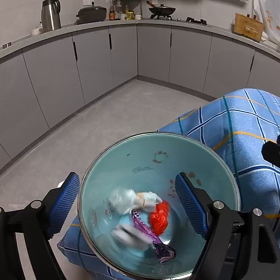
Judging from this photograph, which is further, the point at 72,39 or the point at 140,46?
the point at 140,46

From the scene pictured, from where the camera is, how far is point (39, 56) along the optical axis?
69.8 cm

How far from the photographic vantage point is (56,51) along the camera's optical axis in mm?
786

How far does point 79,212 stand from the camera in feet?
0.513

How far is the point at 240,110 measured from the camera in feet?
0.959

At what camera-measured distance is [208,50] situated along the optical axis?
3.776ft

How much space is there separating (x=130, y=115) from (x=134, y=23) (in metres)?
1.020

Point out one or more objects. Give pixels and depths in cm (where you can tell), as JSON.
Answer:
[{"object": "teal bowl", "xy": [151, 156], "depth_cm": 28.9}, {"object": "red wrapper", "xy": [159, 216]}, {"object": "purple wrapper", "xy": [148, 230]}, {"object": "blue checked cloth", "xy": [249, 126], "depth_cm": 25.0}]

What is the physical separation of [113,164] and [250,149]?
0.240 m

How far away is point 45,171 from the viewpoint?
865 millimetres

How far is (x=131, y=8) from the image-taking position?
62.96 inches

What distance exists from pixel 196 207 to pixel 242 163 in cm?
19.1

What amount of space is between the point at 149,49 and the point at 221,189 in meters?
1.663

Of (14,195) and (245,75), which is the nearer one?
(14,195)

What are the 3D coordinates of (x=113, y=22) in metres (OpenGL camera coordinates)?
(-0.218, 1.058, -1.042)

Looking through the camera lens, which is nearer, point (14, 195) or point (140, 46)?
point (14, 195)

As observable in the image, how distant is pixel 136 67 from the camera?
1.692 metres

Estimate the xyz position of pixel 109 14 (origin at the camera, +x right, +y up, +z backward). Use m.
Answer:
(-0.369, 1.724, -1.504)
